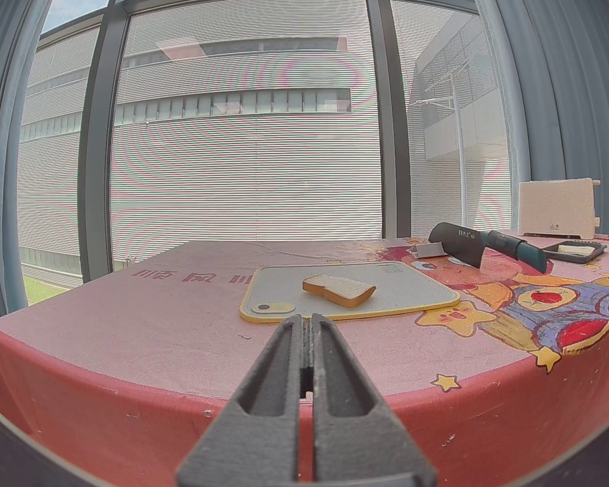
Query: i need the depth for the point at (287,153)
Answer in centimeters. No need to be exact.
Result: approx. 105 cm
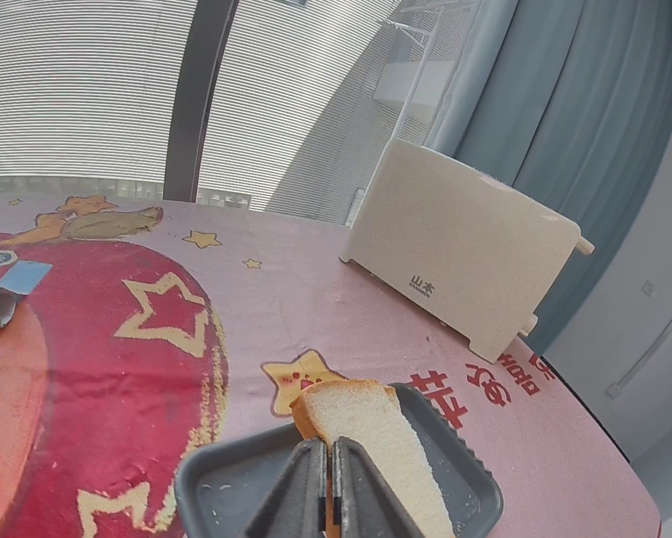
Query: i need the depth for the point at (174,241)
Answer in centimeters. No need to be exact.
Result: approx. 28 cm
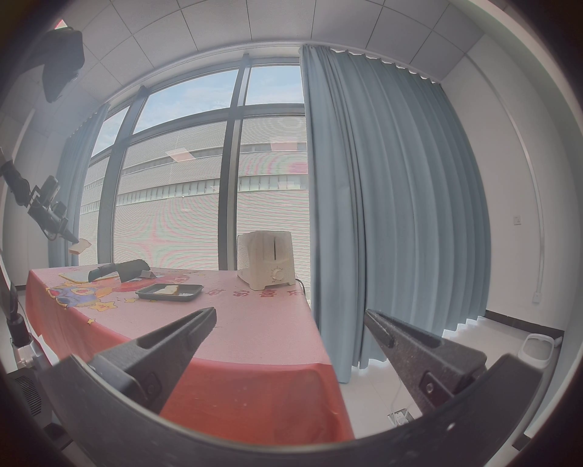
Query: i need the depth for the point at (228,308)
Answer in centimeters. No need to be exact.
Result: approx. 28 cm
